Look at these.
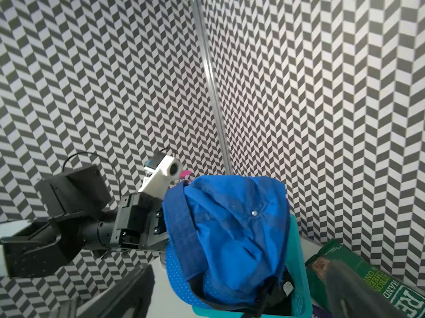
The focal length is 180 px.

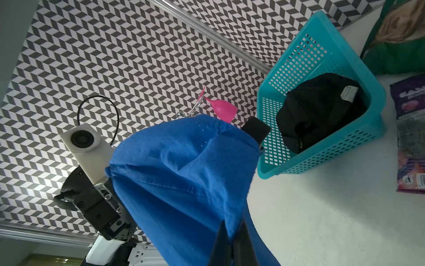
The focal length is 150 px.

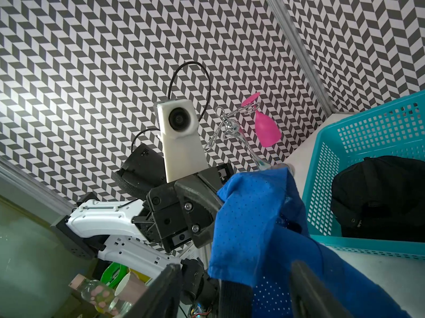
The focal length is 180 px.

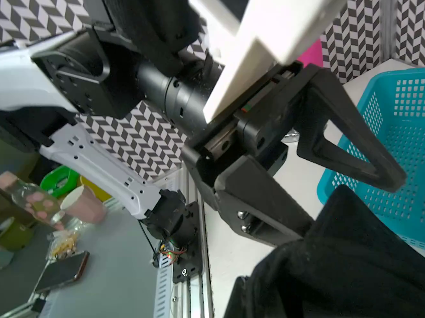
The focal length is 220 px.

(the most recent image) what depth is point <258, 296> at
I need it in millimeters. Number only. 68
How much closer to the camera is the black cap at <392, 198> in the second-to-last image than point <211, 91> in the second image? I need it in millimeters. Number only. 393
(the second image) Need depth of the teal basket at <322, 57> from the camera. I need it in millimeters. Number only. 434
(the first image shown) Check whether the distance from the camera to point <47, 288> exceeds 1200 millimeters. no
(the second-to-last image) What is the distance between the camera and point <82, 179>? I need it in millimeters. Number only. 645
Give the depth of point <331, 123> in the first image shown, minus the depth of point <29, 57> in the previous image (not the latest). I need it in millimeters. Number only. -79
